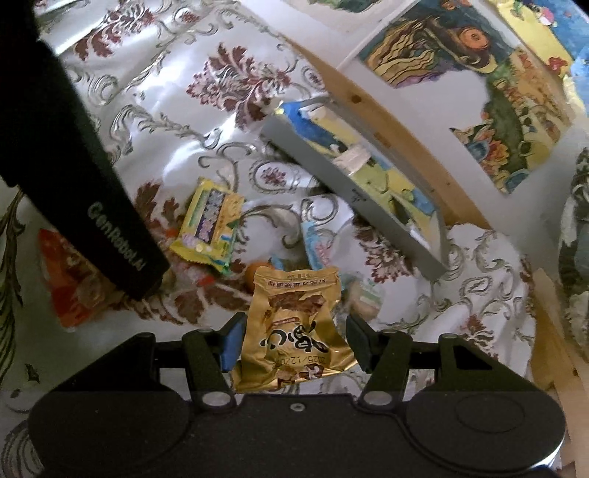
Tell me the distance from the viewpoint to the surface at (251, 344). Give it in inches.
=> 5.2 inches
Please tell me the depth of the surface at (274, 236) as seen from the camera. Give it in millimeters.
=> 314 millimeters
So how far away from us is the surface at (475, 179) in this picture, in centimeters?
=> 58.4 centimeters
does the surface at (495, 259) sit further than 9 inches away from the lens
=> Yes
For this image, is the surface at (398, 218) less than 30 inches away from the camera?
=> Yes
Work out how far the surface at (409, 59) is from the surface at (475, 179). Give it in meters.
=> 0.347 meters
